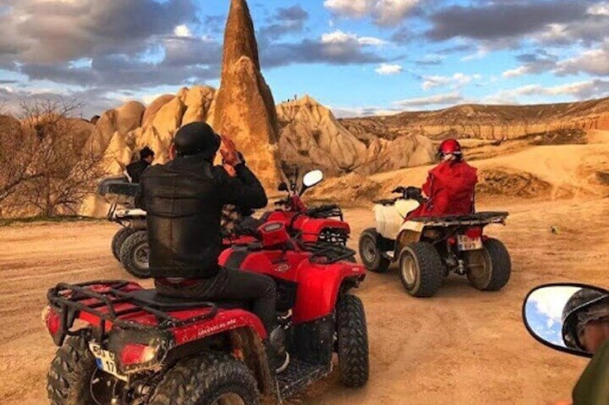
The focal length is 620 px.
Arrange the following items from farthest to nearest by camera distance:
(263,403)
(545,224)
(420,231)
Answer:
(545,224) > (420,231) > (263,403)

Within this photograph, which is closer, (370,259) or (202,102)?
(370,259)

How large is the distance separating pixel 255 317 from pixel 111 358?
851mm

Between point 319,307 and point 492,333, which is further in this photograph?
point 492,333

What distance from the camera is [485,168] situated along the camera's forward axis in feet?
72.0

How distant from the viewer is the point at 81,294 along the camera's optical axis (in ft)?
11.4

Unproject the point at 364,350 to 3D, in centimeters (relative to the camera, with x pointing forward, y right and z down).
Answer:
(479, 47, 115)

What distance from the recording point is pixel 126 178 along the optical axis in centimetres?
936

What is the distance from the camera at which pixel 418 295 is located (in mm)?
7668

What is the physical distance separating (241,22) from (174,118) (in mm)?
9902

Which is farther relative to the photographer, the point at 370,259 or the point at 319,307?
the point at 370,259

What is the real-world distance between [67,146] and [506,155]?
1708 cm

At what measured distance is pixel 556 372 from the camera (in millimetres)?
5316

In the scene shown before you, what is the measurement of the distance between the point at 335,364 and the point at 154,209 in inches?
101

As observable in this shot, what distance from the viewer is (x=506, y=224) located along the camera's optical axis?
14.2m

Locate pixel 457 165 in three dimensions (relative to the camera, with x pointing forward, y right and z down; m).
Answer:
(7.80, 1.94, -0.47)

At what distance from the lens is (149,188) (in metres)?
3.62

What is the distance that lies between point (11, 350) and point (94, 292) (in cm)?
308

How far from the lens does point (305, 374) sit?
4352 millimetres

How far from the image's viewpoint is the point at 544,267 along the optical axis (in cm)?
965

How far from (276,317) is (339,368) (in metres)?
0.79

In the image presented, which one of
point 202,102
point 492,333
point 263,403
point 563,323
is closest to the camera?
point 563,323

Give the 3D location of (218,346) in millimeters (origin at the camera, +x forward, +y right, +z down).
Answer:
(3746, -521, 876)
